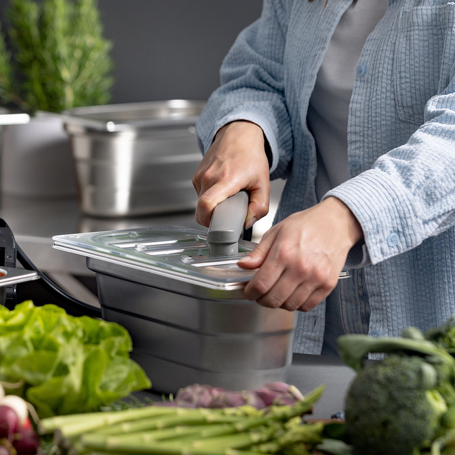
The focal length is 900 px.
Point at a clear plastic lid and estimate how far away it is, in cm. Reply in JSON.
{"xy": [161, 253], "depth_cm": 93.7}
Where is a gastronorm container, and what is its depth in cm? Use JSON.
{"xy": [185, 308], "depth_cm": 87.7}
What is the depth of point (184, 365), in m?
0.897
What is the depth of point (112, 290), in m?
0.943
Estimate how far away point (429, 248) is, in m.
1.149
